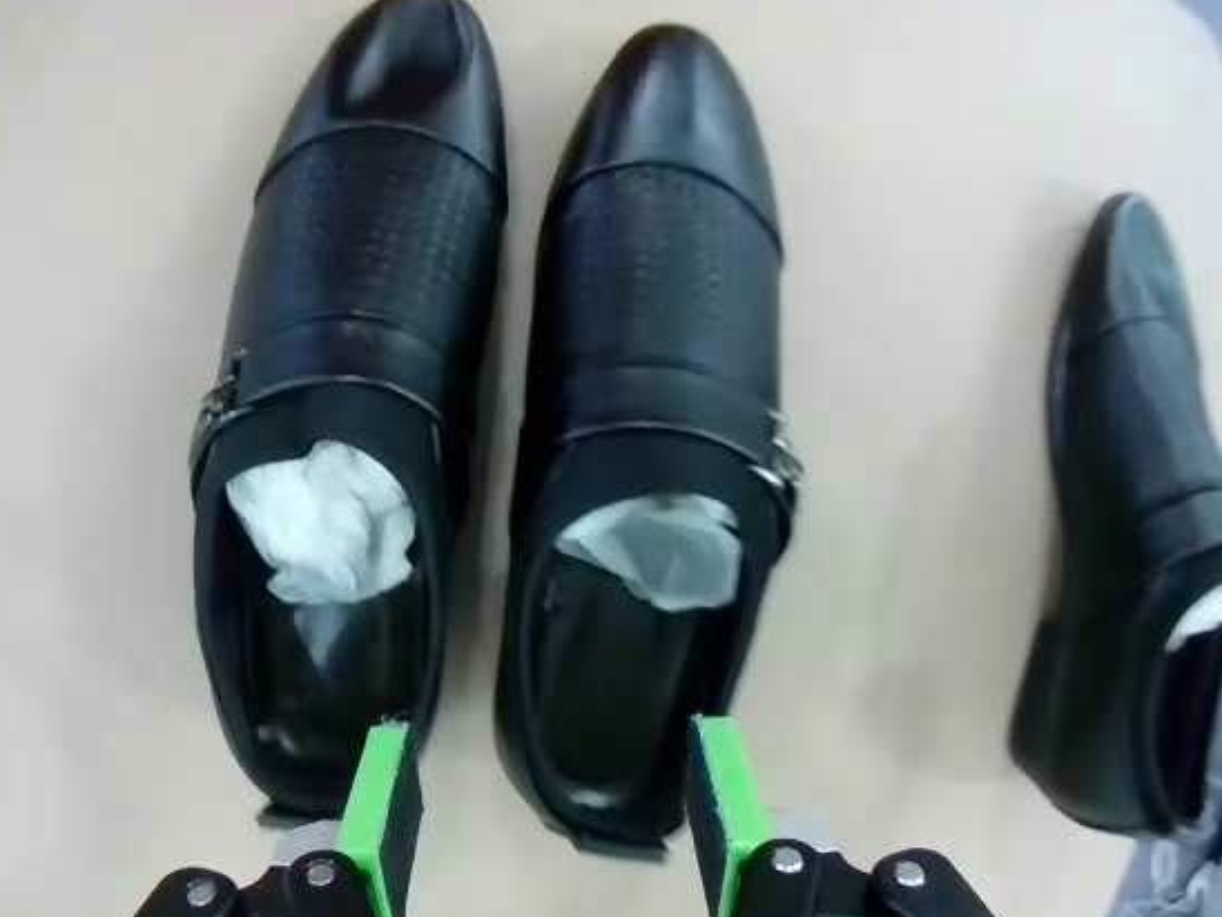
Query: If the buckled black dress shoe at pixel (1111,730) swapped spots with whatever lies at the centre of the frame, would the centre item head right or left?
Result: Right
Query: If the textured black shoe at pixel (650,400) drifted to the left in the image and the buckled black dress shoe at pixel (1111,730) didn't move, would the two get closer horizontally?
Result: No
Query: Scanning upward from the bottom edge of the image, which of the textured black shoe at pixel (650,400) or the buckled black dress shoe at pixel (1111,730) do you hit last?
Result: The textured black shoe
